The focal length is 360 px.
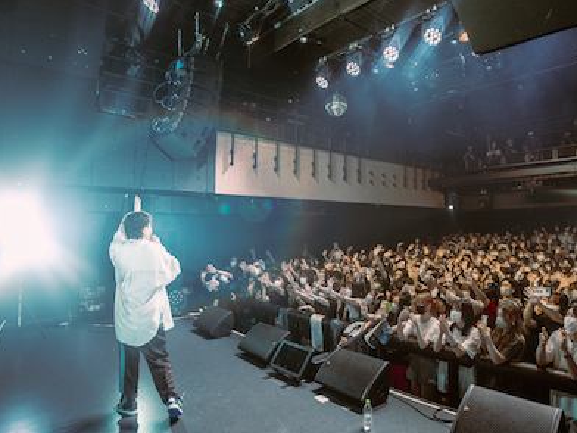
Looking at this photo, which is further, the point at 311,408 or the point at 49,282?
the point at 49,282

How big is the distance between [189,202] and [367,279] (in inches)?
185

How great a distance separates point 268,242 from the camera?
410 inches

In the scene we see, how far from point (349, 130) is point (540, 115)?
708 centimetres

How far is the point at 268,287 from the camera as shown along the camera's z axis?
6287 millimetres

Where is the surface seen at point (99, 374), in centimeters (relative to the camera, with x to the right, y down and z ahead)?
(-200, 168, 421)

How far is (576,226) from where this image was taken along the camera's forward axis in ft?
37.6

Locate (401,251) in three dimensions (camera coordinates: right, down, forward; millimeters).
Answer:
(3941, 1167, 12129)

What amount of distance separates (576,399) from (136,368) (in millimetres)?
3375

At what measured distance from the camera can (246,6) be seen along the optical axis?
6.12 metres

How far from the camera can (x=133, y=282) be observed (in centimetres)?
292

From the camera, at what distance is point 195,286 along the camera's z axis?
28.1 feet

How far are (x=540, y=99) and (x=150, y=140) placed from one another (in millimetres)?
11222

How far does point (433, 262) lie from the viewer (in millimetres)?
7865

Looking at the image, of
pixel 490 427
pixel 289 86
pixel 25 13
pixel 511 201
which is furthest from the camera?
pixel 511 201

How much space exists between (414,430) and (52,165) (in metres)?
6.65

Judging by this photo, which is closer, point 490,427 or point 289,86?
point 490,427

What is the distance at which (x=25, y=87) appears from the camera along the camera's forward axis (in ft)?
21.0

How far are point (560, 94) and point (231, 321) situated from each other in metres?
11.2

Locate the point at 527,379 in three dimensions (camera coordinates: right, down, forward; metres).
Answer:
(1.90, 1.28, 2.74)

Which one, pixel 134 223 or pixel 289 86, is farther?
pixel 289 86

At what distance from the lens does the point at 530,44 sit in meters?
7.00

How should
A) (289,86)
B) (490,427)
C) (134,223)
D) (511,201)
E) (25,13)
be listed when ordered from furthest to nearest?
(511,201) > (289,86) > (25,13) > (134,223) > (490,427)
